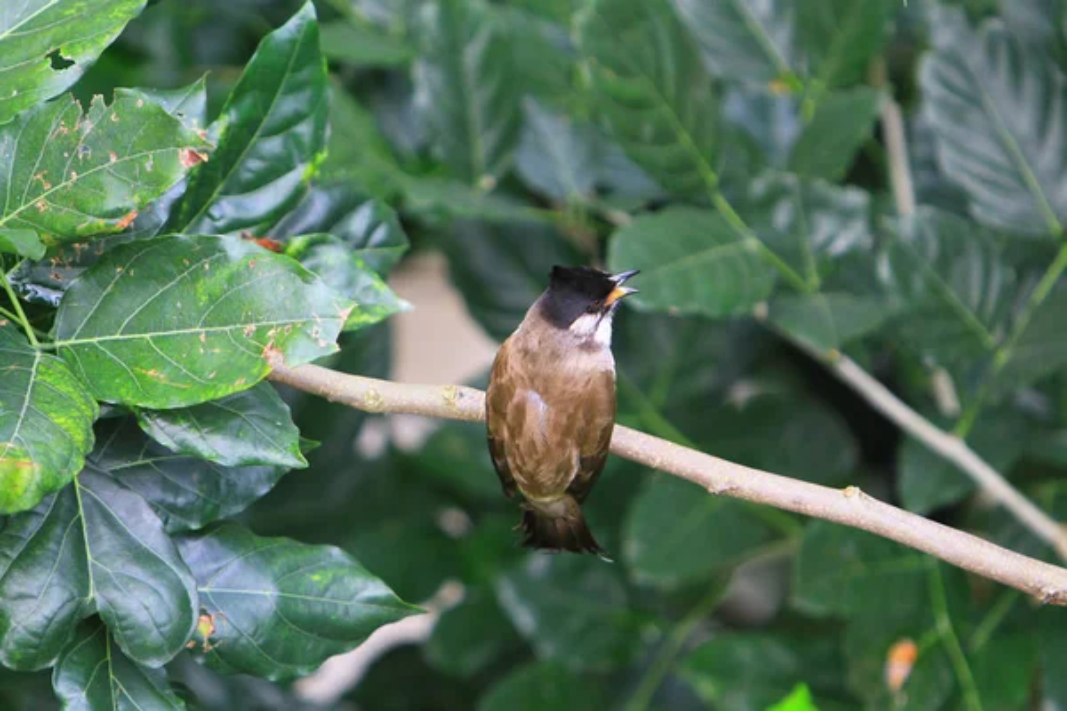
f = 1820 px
Estimate depth: the surface at (x=740, y=237). (Unit: millimetres)
1180
Camera distance of the bird at (x=557, y=407)? (Unit: millimetres)
996
dist the surface at (x=539, y=415) to the bird at (x=557, y=407)? (Unit: millimetres)
10
Depth check: which is nearer the camera, the surface at (x=539, y=415) or the surface at (x=45, y=546)?
surface at (x=45, y=546)
I need to know if the surface at (x=91, y=507) is closer than 400 mm to the camera.
no
